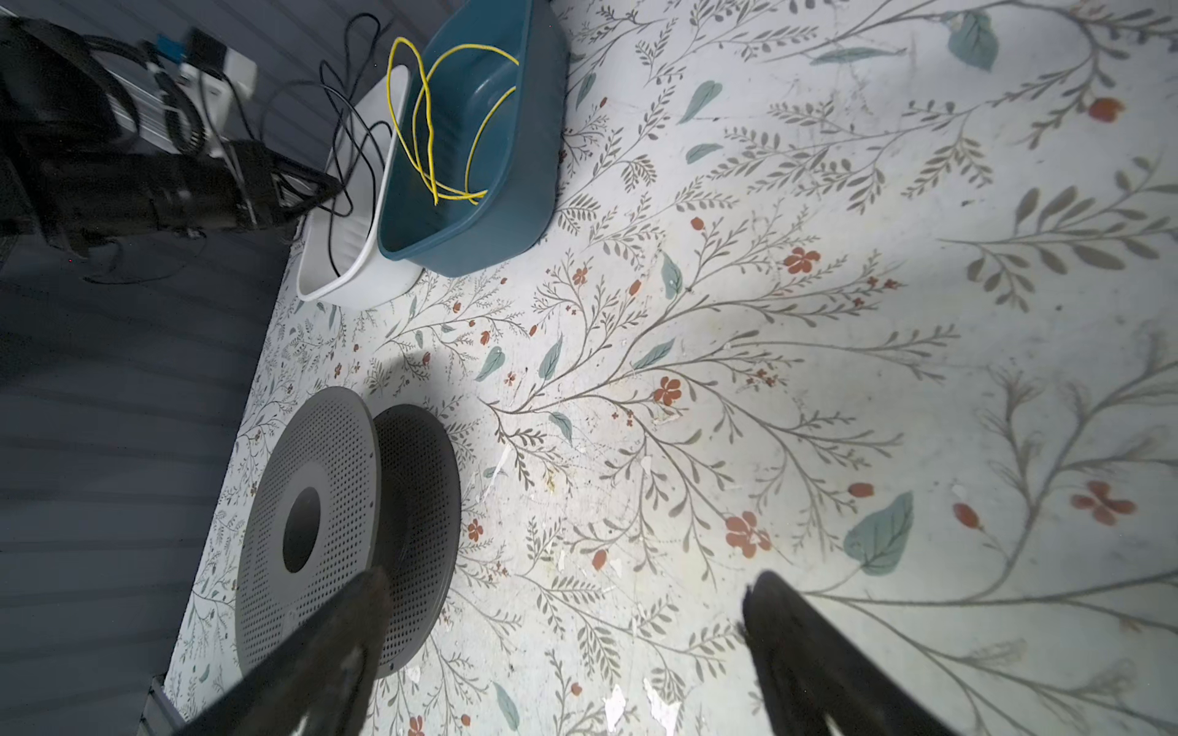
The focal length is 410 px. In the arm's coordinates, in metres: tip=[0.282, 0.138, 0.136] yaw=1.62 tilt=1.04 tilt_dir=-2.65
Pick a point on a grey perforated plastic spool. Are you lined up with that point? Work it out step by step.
Grey perforated plastic spool: at (419, 466)
Spot straight below the gripper: (726, 573)
Offset right in the image ~ -0.237 m
Offset up in the image ~ 0.073 m
Image right, in the arm's axes = (cos(yaw), sin(yaw)) = (cos(1.62), sin(1.62)) = (-0.049, 0.999)
Image up, in the arm's axes = (-sin(yaw), cos(yaw)) = (-0.999, -0.049)
Move = offset right * image right + offset up * image up = -0.237 * (-0.049, 0.999) + 0.073 * (-0.999, -0.049) = (-0.061, -0.240) m
Target = tip + move = (0.282, 0.138) + (-0.061, -0.240) = (0.221, -0.102) m
Distance to move = sqrt((-0.061)**2 + (-0.240)**2) = 0.248 m
Lined up (within 0.02 m)? 0.248 >= 0.02, so no
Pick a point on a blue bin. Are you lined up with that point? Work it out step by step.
Blue bin: at (456, 238)
Spot straight below the gripper: (726, 573)
Offset right in the image ~ -0.140 m
Offset up in the image ~ 0.204 m
Image right, in the arm's axes = (cos(yaw), sin(yaw)) = (cos(1.62), sin(1.62)) = (-0.049, 0.999)
Image up, in the arm's axes = (-sin(yaw), cos(yaw)) = (-0.999, -0.049)
Move = offset right * image right + offset up * image up = -0.140 * (-0.049, 0.999) + 0.204 * (-0.999, -0.049) = (-0.197, -0.150) m
Target = tip + move = (0.282, 0.138) + (-0.197, -0.150) = (0.085, -0.012) m
Distance to move = sqrt((-0.197)**2 + (-0.150)**2) = 0.248 m
Lined up (within 0.02 m)? 0.248 >= 0.02, so no
